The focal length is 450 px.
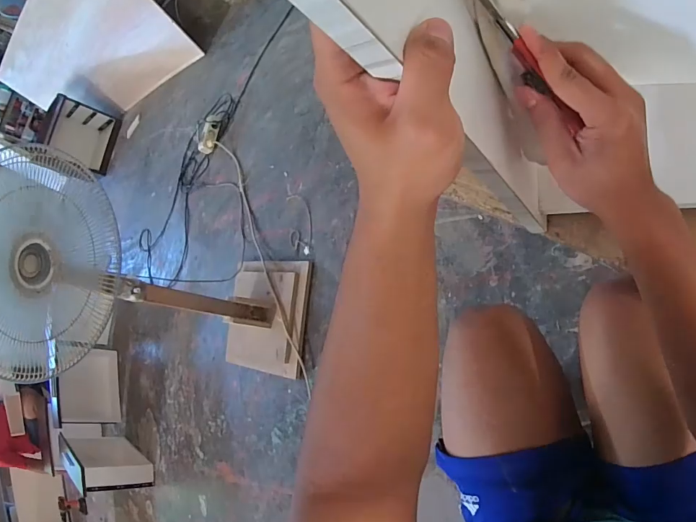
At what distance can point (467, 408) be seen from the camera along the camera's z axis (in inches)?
19.56

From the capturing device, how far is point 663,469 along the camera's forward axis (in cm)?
37.8

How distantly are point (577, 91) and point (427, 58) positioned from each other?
0.442 ft

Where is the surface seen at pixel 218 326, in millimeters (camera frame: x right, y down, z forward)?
(-459, 214, 1490)

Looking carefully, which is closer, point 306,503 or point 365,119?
point 365,119

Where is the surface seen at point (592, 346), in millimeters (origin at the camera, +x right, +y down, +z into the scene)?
(261, 93, 422)

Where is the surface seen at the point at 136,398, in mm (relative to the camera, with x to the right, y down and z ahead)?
(-1071, 625, 1919)

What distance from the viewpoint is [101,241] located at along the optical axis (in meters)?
0.799

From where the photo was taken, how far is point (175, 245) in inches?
70.35

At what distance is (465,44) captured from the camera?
10.74 inches

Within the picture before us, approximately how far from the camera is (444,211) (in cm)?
101.7

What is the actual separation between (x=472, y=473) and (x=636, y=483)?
0.208 m

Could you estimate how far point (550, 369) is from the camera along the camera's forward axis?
46.6 cm

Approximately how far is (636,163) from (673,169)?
0.548ft

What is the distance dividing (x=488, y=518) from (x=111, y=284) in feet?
2.676

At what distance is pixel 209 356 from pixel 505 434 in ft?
4.071

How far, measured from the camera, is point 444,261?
0.973 metres

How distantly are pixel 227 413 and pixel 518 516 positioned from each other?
44.67 inches

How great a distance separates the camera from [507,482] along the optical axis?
45.9 centimetres
